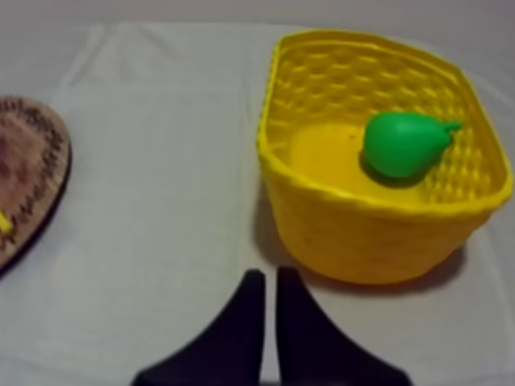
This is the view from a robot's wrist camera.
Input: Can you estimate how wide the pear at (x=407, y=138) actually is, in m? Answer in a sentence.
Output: The estimated width of the pear at (x=407, y=138) is 0.072 m.
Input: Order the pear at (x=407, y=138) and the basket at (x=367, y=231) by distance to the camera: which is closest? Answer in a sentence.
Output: Depth-wise, of the pear at (x=407, y=138) and the basket at (x=367, y=231), the nearer is the basket.
